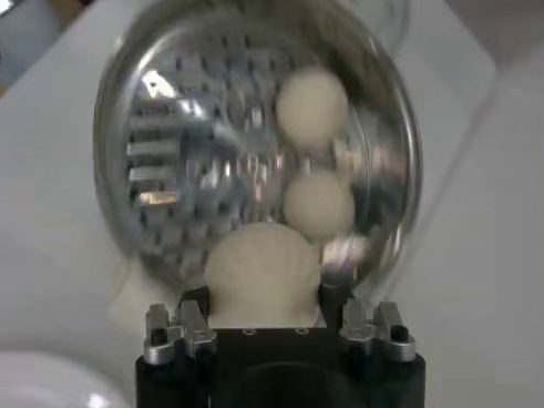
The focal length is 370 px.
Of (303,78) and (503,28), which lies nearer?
(303,78)

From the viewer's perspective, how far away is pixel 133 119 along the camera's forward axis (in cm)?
31.7

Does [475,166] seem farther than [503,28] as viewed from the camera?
No

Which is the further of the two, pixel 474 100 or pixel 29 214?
pixel 474 100

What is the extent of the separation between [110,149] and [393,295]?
46.1 centimetres

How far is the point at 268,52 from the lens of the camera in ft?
1.199

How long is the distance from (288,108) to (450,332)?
18.77 inches

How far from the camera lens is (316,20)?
34.9cm

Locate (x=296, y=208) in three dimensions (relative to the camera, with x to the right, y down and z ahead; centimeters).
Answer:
(2.3, 0.5, 35.9)

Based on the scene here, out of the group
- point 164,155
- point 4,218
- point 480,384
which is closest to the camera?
point 164,155

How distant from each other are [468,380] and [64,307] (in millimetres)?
606

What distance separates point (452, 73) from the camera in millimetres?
683

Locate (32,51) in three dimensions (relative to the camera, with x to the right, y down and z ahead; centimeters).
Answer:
(-57.9, -36.9, 85.4)

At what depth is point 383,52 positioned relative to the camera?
0.359 metres

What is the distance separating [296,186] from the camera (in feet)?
1.194

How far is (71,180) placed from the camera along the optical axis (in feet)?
1.400

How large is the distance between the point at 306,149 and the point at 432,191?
353 mm

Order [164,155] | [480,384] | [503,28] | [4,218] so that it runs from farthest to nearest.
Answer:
[503,28] > [480,384] > [4,218] > [164,155]

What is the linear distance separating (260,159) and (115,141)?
0.135 metres

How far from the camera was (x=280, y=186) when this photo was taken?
36.9 centimetres

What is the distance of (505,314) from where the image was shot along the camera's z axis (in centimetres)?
62.7

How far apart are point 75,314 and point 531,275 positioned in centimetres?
70.3

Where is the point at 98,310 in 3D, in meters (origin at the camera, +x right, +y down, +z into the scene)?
(-0.208, 0.128, 0.424)
